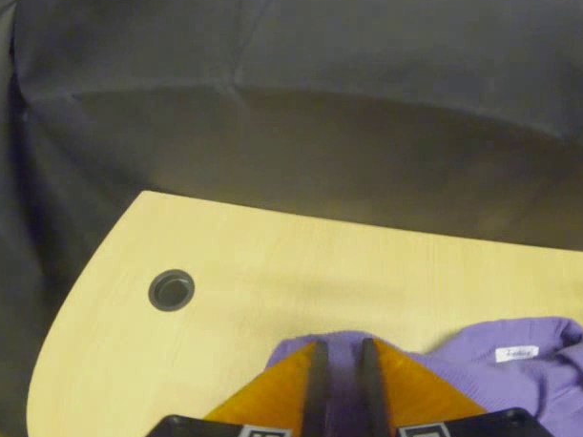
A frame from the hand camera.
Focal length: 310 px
Prompt: How far does the camera sit from point [264, 112]? Tell me briefly.
Response: The camera sees point [264, 112] at a depth of 0.302 meters.

Prompt: In this photo, does point [495, 317] lie less than 0.15 meters from the point the shot was taken from?
Response: no

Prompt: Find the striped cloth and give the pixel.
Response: I don't see any striped cloth in this image.

